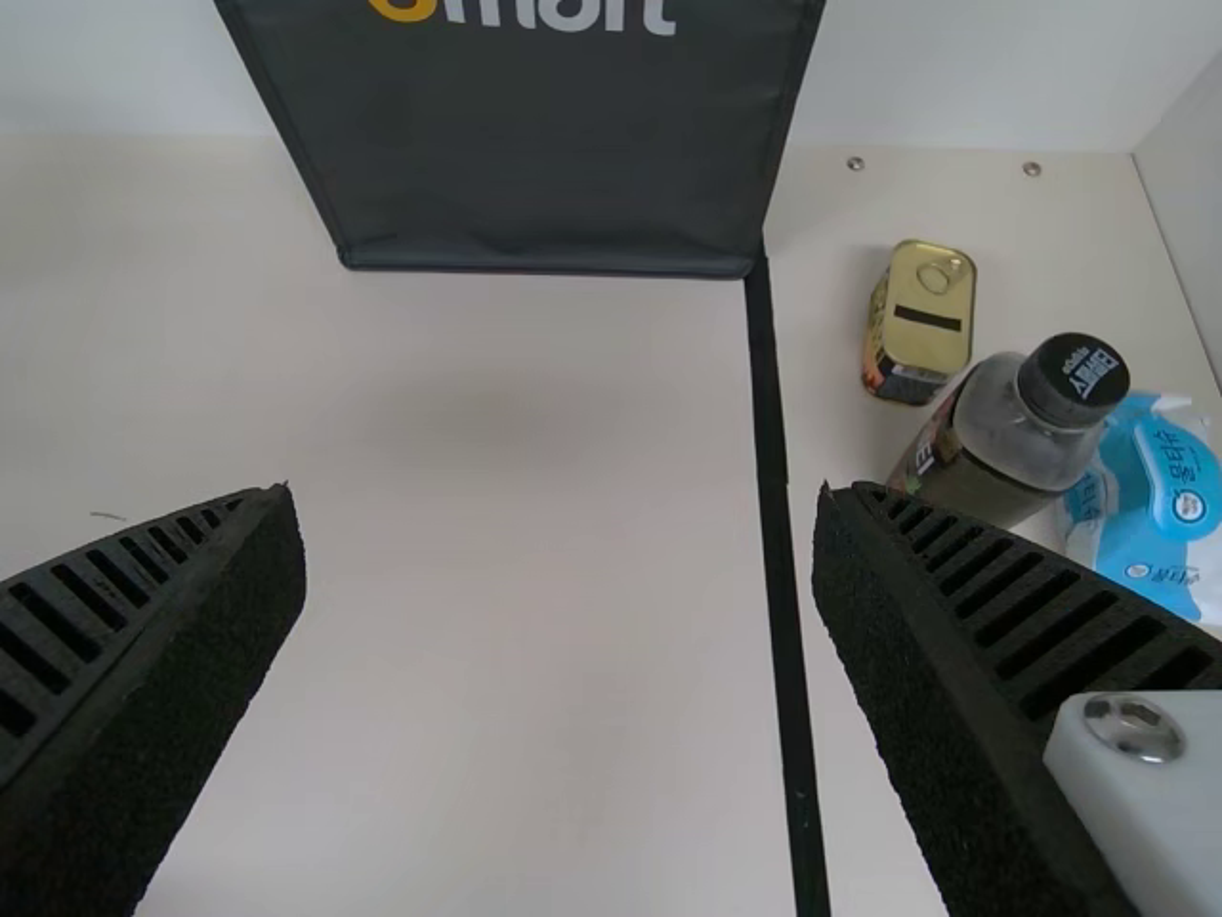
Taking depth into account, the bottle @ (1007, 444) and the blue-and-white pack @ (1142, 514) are 13.1 cm apart.
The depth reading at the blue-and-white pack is 40.6 cm.
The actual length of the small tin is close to 10.7 cm.
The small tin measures 6.1 cm across.
